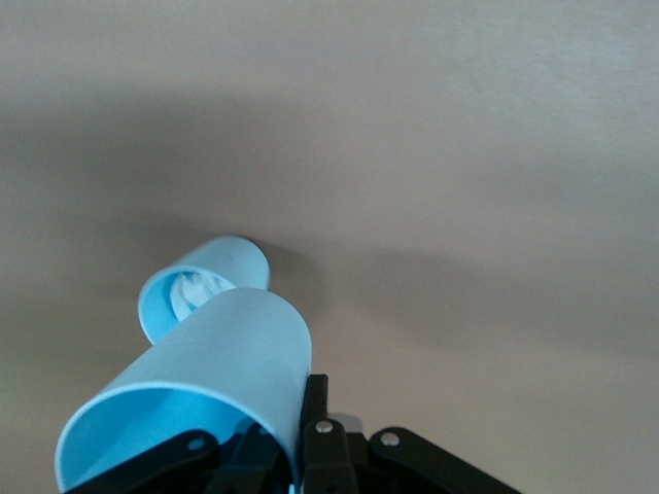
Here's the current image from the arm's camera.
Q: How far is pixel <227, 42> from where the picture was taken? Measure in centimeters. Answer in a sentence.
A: The depth of pixel <227, 42> is 26.2 centimeters.
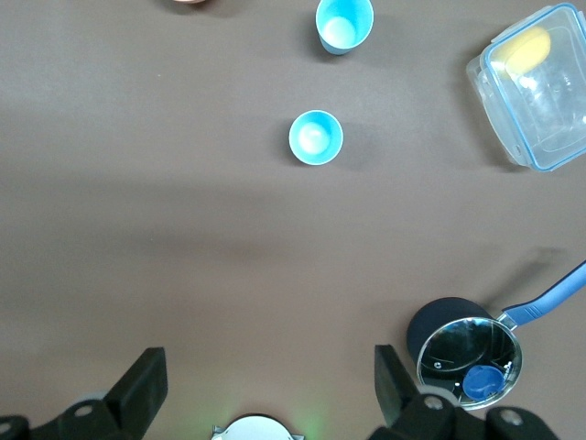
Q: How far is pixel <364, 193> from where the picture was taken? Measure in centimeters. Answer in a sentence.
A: The depth of pixel <364, 193> is 60.3 centimeters.
